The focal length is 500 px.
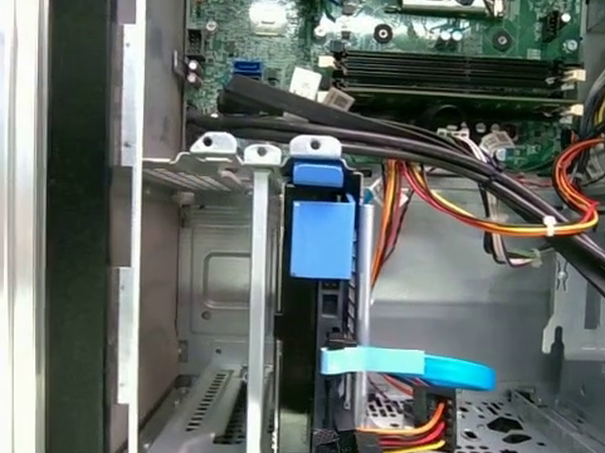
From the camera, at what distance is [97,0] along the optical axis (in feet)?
0.501

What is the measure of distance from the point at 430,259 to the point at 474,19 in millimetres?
153

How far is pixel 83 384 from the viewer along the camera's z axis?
5.94 inches

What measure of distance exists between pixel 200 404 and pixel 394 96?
0.194 m

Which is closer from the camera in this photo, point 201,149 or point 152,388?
point 201,149

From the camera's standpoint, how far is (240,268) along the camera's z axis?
12.67 inches

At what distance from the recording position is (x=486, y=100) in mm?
279

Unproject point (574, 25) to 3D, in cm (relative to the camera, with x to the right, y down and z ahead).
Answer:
(17.1, -12.6, 31.2)

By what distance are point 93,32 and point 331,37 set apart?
0.612ft

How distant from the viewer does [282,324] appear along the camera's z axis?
0.563ft

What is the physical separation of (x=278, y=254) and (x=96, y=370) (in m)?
0.069

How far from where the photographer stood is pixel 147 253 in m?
0.251

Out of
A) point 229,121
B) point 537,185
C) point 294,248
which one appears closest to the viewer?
point 294,248

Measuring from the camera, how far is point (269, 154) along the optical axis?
0.168 meters

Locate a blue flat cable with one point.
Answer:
[410,369]

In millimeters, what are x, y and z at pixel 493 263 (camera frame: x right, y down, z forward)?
(127, 25, 327)

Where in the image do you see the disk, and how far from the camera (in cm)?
[320,325], 17.3 cm

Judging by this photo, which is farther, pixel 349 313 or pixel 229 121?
pixel 229 121

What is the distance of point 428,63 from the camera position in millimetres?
302
